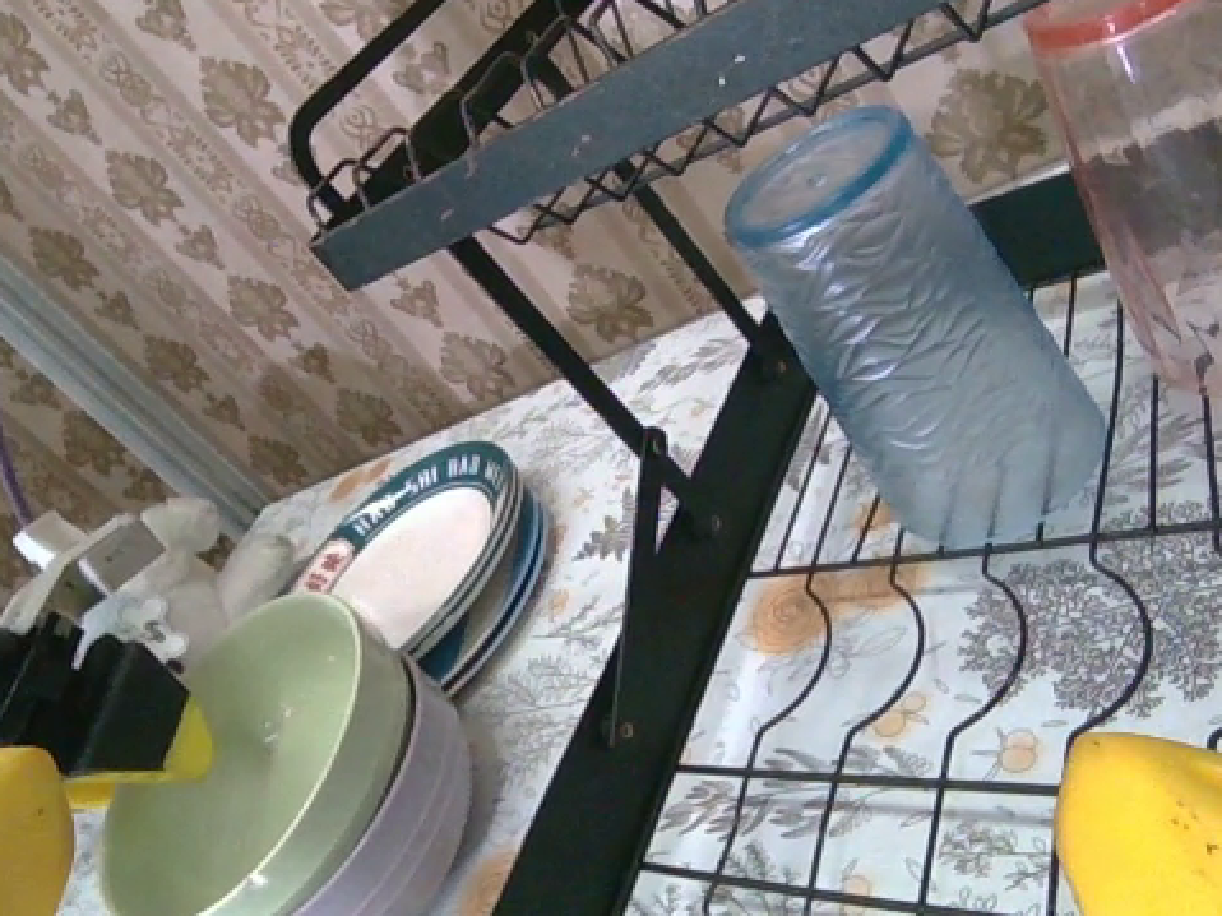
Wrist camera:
If the arm picks up objects in order from the right of the image to the left, which does it grab first, the pink cup near (x=1202, y=159) or the bluish cup near (x=919, y=332)?
A) the bluish cup
B) the pink cup
Answer:
B
If the two vertical halves of the frame changed places, would the bluish cup near (x=919, y=332) be found to the left of the centre line?
A) no
B) yes
Answer:
B
Which side should I shove the pink cup near (x=1202, y=159) from, right or left, so it slides out of the frame across the closer side edge?
A) left
B) right
Answer:
A
Reading the picture as a north-up map, is the bluish cup near (x=919, y=332) further south than the pink cup near (x=1202, y=159)?
A) yes
B) no
Answer:
A
